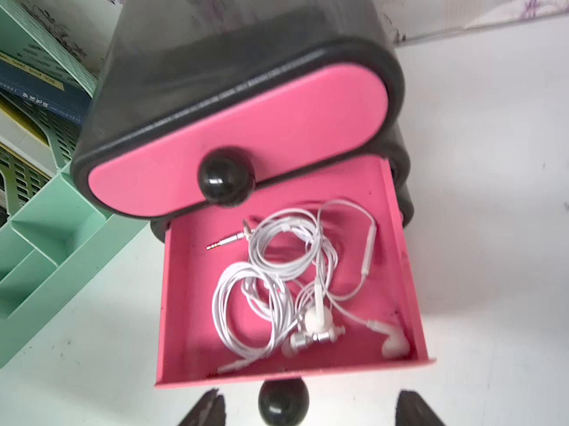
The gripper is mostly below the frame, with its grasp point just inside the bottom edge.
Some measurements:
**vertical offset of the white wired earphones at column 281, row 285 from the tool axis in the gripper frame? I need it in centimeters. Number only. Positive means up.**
-2.4

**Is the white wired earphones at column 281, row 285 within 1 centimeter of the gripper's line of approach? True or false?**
False

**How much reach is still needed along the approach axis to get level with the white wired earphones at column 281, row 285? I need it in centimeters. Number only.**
9.6

